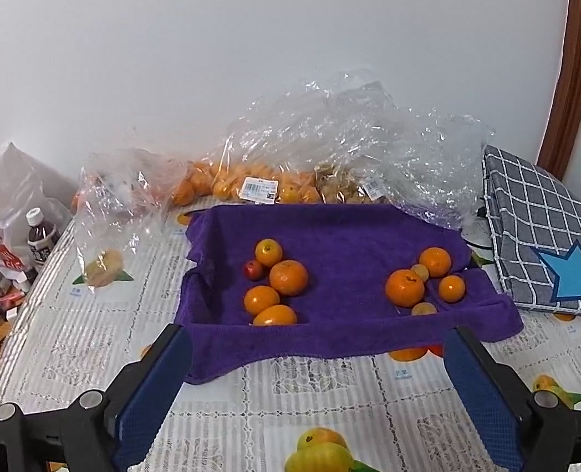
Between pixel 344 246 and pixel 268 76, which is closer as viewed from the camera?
pixel 344 246

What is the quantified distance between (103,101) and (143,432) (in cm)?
62.3

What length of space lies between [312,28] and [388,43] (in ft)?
0.443

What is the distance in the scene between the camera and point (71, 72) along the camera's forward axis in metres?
0.482

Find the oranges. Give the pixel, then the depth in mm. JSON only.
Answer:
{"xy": [289, 277], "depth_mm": 361}

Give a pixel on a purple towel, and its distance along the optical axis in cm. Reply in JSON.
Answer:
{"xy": [341, 250], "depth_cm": 44.1}

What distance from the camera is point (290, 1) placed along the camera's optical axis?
45.8 centimetres

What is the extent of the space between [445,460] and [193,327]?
252 millimetres

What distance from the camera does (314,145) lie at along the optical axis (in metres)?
0.540

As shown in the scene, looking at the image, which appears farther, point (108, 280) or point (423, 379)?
point (108, 280)

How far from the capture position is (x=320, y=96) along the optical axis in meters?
0.445

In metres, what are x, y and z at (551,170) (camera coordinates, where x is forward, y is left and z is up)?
(0.611, -0.601, 0.155)

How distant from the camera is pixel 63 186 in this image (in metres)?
0.611

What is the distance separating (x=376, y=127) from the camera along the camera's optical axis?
496 millimetres

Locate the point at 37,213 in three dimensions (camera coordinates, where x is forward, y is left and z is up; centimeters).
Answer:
(44.6, 41.6, 3.7)

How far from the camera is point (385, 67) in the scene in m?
0.530

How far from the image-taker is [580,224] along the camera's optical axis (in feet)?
1.419

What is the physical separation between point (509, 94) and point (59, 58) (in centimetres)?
89.0

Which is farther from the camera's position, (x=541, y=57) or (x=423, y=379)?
(x=541, y=57)
